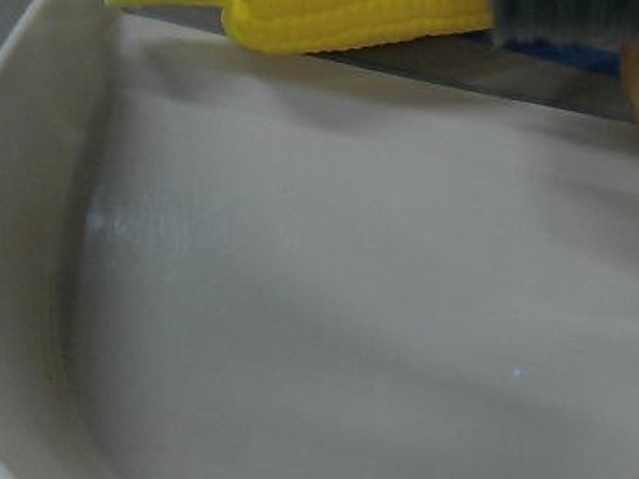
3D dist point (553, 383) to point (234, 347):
8 centimetres
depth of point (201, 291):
22 centimetres
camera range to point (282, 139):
24 centimetres
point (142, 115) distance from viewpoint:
25 centimetres
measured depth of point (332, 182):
24 centimetres
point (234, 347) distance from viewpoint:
21 centimetres
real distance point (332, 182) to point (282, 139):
2 centimetres
